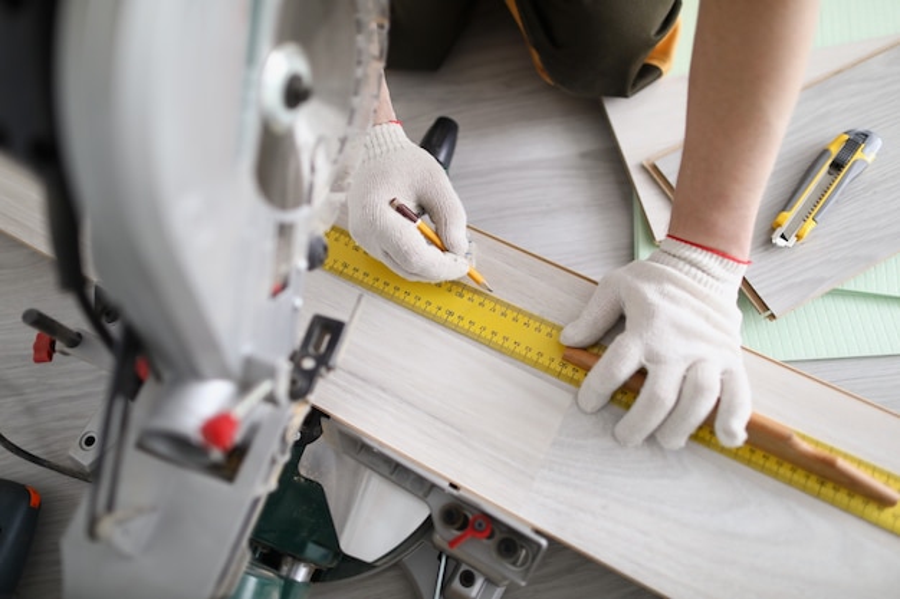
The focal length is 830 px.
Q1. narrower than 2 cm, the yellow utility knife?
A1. no

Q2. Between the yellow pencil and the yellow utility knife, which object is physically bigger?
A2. the yellow utility knife

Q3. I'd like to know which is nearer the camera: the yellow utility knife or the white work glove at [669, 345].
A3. the white work glove

